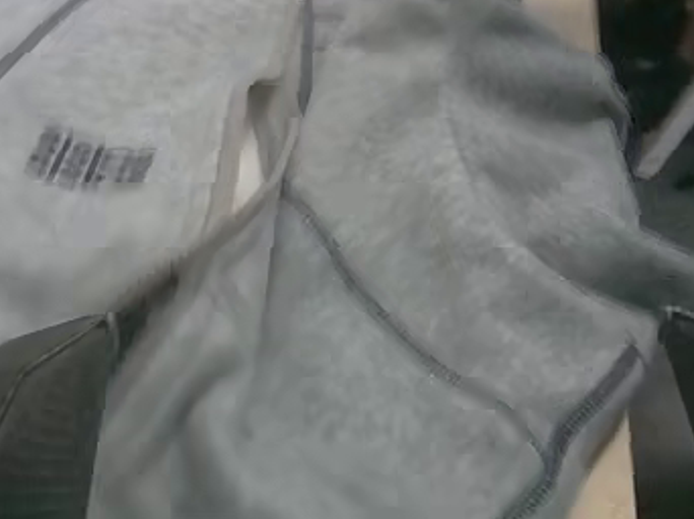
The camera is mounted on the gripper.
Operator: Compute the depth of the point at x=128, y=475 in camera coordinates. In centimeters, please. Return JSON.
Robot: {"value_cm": 19.0}
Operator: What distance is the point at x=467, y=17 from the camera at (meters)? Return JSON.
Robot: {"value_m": 0.345}
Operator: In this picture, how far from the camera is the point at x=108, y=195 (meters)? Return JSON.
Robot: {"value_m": 0.249}
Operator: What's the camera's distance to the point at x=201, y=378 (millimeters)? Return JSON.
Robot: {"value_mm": 210}
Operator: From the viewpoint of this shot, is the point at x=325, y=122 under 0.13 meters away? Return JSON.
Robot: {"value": false}
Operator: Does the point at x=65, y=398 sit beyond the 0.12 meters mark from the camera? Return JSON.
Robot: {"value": false}
